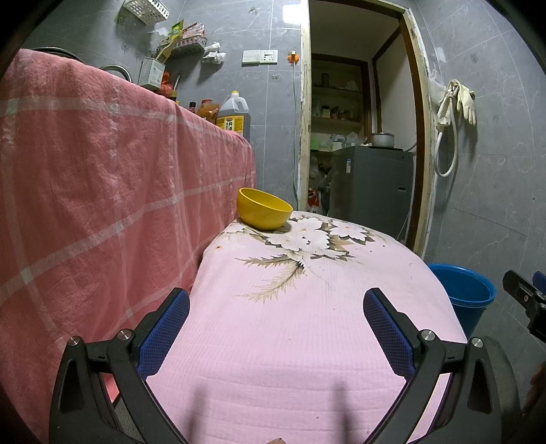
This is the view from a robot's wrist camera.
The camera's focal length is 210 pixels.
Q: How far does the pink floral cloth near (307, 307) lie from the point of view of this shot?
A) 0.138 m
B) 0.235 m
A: B
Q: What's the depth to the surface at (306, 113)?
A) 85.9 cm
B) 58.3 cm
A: A
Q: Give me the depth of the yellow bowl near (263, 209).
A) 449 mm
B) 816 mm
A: A
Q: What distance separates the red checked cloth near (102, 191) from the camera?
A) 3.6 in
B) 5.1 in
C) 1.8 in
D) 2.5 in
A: B
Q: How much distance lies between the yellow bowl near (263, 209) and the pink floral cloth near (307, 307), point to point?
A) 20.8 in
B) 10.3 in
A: B
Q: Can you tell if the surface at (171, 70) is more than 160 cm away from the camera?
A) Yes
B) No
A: B
